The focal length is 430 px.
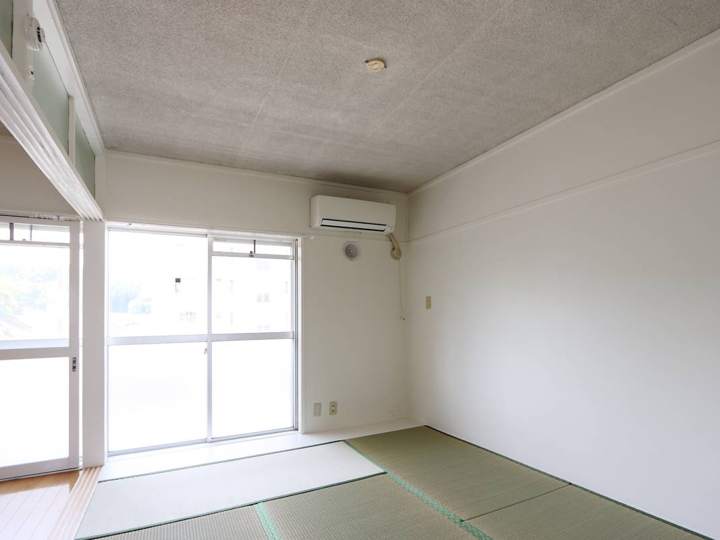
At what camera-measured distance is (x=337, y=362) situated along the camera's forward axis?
4.65 m

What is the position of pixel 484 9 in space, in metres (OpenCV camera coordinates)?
(0.59, -1.23, 2.03)

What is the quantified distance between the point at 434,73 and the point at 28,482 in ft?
13.5

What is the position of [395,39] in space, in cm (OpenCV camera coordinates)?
(19, -121, 225)

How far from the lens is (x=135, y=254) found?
160 inches

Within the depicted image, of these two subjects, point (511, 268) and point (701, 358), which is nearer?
point (701, 358)

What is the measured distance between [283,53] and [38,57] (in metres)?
1.13

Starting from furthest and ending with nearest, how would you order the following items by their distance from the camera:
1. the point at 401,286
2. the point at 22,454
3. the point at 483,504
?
the point at 401,286, the point at 22,454, the point at 483,504

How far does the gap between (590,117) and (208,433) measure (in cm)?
417

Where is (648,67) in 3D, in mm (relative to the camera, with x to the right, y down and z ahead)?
(1714, -1206, 2554)

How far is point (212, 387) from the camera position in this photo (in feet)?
13.9

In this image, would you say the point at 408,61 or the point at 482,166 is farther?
the point at 482,166

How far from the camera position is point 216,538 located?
2.45 meters

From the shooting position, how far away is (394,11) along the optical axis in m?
2.03

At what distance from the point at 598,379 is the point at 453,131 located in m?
2.11

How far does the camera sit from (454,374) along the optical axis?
14.1ft

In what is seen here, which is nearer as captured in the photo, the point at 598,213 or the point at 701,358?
the point at 701,358

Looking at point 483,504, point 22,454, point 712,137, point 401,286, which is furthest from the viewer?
point 401,286

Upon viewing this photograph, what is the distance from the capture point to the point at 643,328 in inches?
103

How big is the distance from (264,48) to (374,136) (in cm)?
139

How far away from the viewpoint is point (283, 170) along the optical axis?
4381mm

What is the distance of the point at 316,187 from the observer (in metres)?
4.70

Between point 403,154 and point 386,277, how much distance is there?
156 cm
